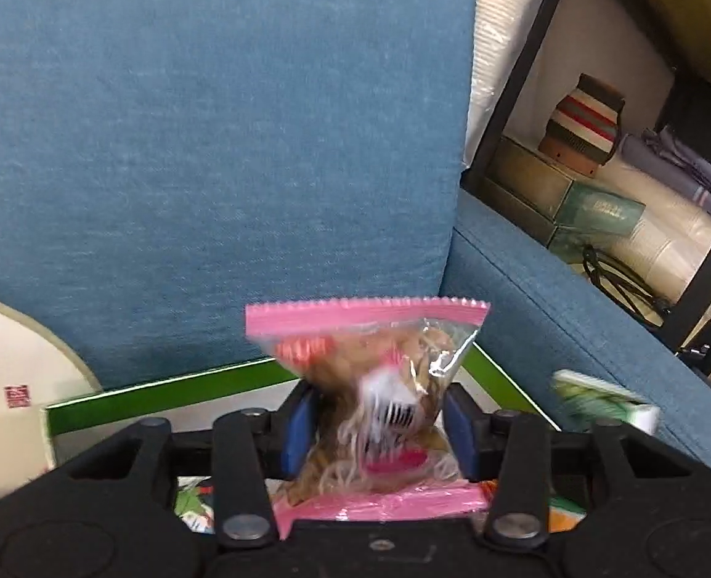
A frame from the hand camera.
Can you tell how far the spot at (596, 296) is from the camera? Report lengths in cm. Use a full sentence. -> From the lens, the spot at (596, 296) is about 31.6 centimetres away.
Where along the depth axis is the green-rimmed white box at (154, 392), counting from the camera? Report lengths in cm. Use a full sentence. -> The z-distance from the camera to the green-rimmed white box at (154, 392) is 21.0 centimetres.
